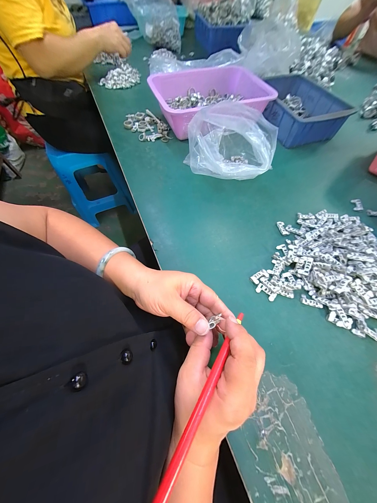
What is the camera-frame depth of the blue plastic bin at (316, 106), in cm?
49.3
